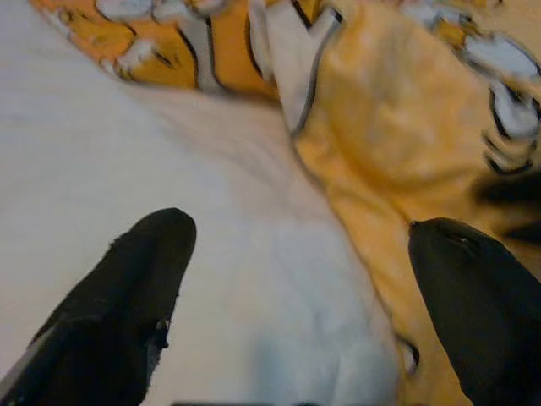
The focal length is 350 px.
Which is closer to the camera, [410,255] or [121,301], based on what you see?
[121,301]

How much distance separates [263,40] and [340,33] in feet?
0.309

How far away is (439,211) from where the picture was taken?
28.3 centimetres

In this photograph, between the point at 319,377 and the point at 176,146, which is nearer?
the point at 319,377

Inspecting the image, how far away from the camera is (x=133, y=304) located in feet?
0.214

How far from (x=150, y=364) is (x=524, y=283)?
0.253 feet

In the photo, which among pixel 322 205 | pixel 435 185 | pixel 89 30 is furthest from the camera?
pixel 89 30

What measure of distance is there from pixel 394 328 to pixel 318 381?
0.072 m

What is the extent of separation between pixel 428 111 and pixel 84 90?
41.9 cm

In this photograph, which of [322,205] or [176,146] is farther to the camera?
[176,146]

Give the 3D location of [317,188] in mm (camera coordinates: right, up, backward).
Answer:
(42, 15, -335)

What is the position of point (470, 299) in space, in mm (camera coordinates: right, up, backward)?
(42, -20, -73)

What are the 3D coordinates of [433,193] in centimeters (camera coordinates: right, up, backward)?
(12.9, 0.8, -28.1)

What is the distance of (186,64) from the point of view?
0.420 meters

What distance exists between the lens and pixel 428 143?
0.881ft

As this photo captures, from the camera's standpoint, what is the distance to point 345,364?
0.256m

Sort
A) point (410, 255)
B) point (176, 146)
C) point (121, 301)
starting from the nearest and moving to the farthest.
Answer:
point (121, 301) → point (410, 255) → point (176, 146)

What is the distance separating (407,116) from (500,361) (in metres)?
0.237

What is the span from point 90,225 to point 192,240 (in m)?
0.246

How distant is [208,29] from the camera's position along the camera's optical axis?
380 millimetres

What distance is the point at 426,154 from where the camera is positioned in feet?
0.885

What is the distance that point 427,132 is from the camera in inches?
10.58

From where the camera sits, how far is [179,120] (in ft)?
1.331
